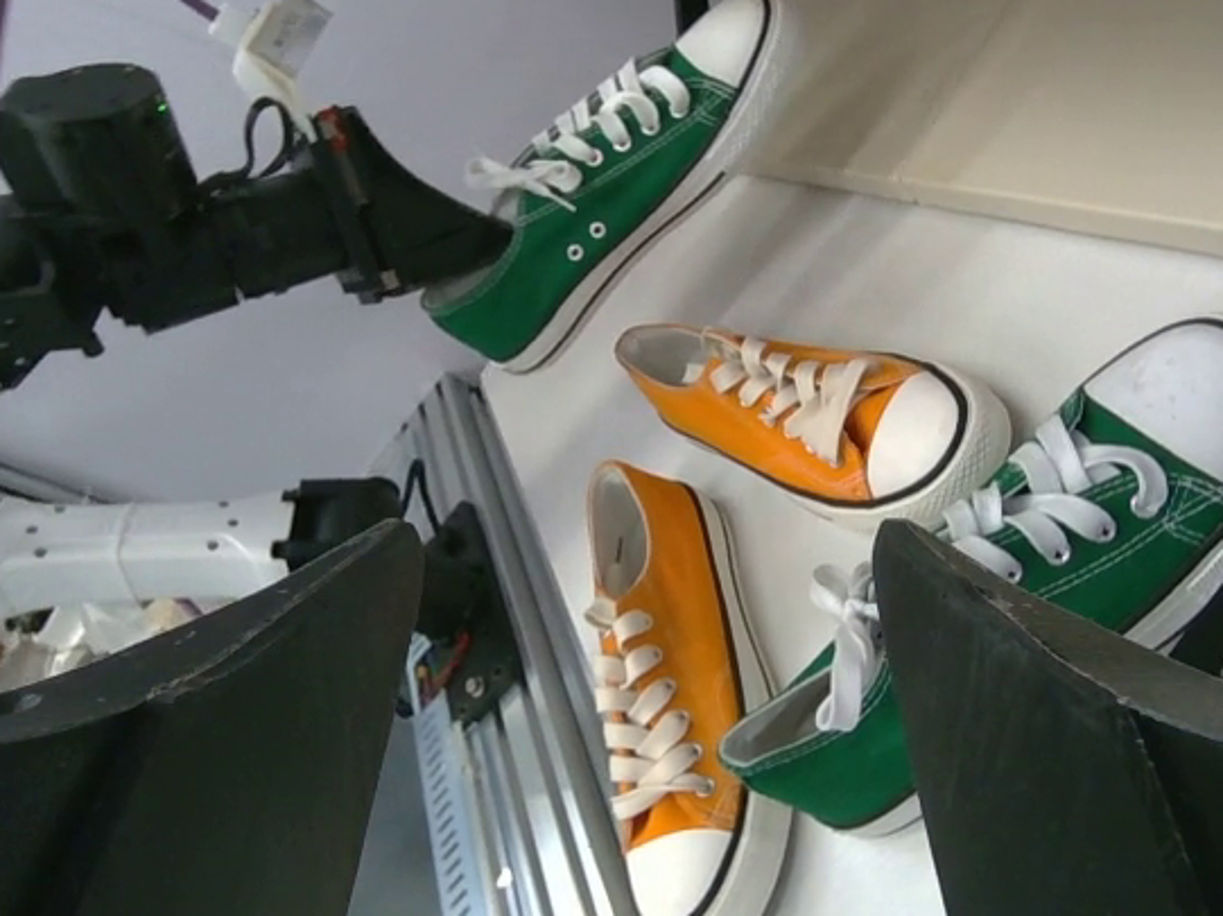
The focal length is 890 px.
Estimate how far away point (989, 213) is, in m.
0.471
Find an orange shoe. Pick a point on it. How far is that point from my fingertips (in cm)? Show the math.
Where the fingertips would meet: at (644, 541), depth ≈ 14.9 cm
Orange shoe: at (679, 663), depth ≈ 43.5 cm
Forward = object depth − fingertip depth = 43.5 − 14.9 = 28.6 cm
Right of the fingertips ≈ 1.0 cm
Down from the fingertips ≈ 9.9 cm
Straight-line distance = √(forward² + right² + down²) = √(28.6² + 1.0² + 9.9²) = 30.3 cm
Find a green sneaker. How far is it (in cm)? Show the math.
Position in the image: (645, 148)
Opposite edges: (562, 116), (673, 223)
Size in the image = √((673 − 562)² + (223 − 116)²) = 154 px
True size ≈ 8.4 cm
Distance from the camera = focal length × true size / size in the image = 890 × 8.4 / 154 = 48.5 cm
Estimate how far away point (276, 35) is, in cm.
42.6
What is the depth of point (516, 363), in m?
0.523
